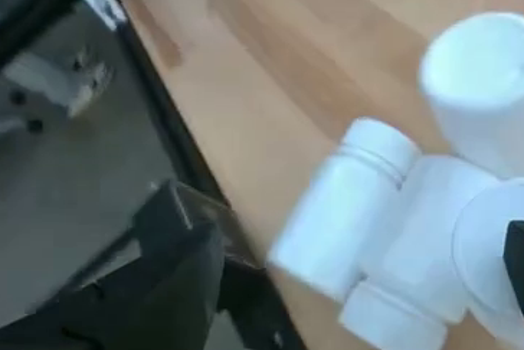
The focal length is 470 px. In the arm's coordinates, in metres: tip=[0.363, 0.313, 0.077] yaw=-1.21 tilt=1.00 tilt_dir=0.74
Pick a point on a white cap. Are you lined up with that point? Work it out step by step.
White cap: pixel (382, 319)
Where the gripper would land, going straight down: (456, 310)
Error right in the image ≈ -0.023 m
Error up in the image ≈ -0.002 m
Image right, in the arm's axes = (cos(yaw), sin(yaw)) = (cos(-1.21), sin(-1.21)) = (0.353, -0.936)
Image up, in the arm's axes = (-sin(yaw), cos(yaw)) = (0.936, 0.353)
Move = error right × image right + error up × image up = -0.023 × (0.353, -0.936) + (-0.002) × (0.936, 0.353) = (-0.010, 0.021) m
Goal = tip + move = (0.363, 0.313) + (-0.010, 0.021) = (0.353, 0.334) m
Length of the move = √((-0.010)² + 0.021²) = 0.023 m
Lined up (within 0.02 m)? 0.023 ≥ 0.02, so no
